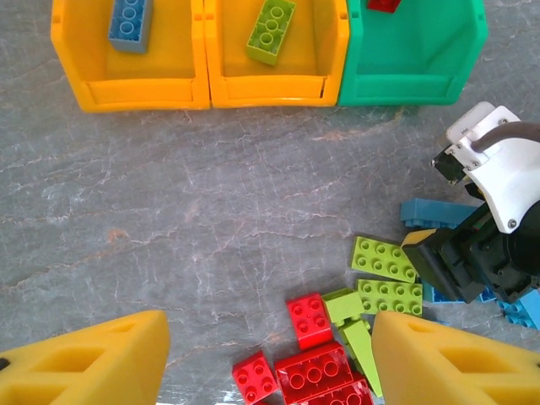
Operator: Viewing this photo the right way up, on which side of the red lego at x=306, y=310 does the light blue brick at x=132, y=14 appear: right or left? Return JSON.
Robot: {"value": "left"}
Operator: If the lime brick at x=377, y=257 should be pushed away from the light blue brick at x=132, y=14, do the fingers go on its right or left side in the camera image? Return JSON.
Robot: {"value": "left"}
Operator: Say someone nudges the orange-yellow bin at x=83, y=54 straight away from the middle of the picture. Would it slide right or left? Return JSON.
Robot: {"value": "left"}
